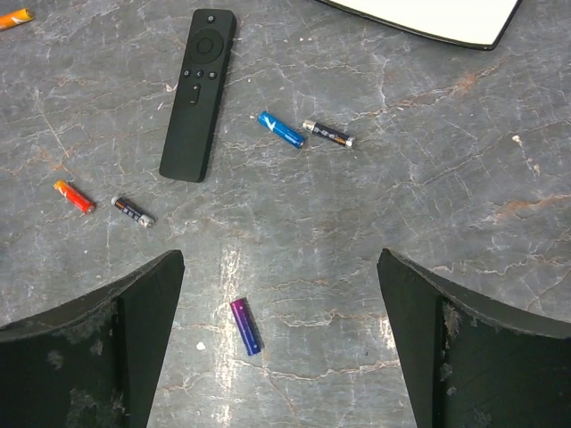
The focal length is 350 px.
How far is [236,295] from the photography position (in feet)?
0.92

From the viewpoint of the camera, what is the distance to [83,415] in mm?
77

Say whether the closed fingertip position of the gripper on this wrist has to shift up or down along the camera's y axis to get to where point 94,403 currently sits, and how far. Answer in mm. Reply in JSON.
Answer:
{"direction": "down", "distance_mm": 26}

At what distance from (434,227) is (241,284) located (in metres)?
0.15

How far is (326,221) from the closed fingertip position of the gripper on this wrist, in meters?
0.13

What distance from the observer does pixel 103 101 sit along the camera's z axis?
32.5cm

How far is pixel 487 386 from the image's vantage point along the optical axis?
7.2cm

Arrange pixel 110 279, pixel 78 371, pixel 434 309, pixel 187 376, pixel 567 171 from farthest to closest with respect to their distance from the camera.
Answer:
pixel 110 279 > pixel 187 376 > pixel 567 171 > pixel 434 309 > pixel 78 371

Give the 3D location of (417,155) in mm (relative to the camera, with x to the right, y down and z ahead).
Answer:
(102, -45, 264)

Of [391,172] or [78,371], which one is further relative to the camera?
[391,172]

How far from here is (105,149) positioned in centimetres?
31.8

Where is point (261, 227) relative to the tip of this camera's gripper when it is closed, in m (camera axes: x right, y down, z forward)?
(-0.016, -0.008, 0.132)

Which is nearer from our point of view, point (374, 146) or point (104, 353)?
point (104, 353)

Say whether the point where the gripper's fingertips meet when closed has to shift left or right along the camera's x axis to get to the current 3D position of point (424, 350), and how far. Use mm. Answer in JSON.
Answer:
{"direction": "right", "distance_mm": 44}

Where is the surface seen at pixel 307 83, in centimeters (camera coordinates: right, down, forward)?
(1.9, -10.8, 28.7)

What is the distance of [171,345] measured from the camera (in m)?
0.29

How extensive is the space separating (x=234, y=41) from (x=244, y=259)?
0.19m

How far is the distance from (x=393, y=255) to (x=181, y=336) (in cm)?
21.5

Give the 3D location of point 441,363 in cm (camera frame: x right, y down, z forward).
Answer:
(4.2, 4.0, 9.2)

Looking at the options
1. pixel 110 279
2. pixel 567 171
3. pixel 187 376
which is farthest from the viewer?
pixel 110 279

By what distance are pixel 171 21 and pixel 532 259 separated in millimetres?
356

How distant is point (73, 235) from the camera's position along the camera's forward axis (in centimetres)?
31.6

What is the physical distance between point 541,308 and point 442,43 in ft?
0.68

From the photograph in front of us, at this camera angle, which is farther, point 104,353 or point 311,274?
point 311,274

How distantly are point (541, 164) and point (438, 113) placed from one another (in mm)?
80

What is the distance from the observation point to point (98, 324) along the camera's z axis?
8.2 cm

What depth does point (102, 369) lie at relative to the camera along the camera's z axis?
0.08 m
